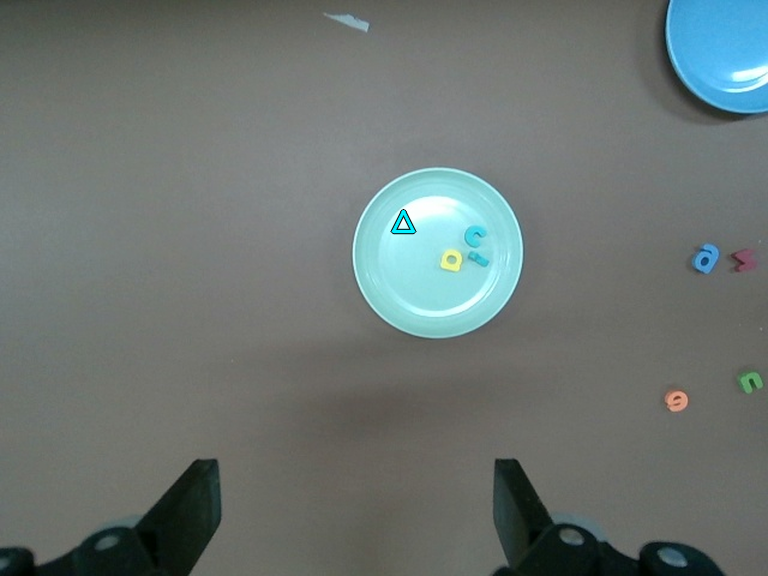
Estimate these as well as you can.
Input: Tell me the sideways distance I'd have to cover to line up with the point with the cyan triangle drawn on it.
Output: right 2.9 centimeters
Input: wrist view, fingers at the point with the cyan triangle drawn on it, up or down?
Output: up
